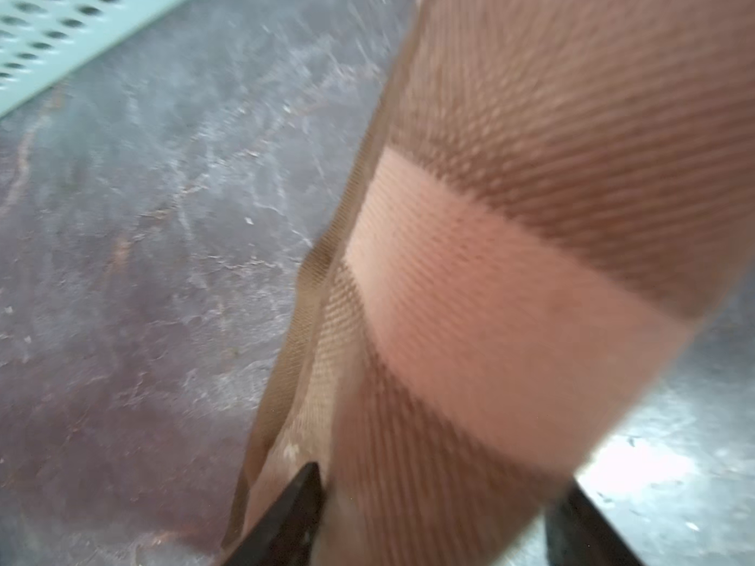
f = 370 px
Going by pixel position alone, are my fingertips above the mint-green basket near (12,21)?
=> No.
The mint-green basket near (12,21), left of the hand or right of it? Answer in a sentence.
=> To bring the tool in line with the mint-green basket near (12,21), nudge it left.
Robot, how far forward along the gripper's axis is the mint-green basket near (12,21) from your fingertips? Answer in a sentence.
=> The fingertips would come level with the mint-green basket near (12,21) after a forward move of 0.136m.
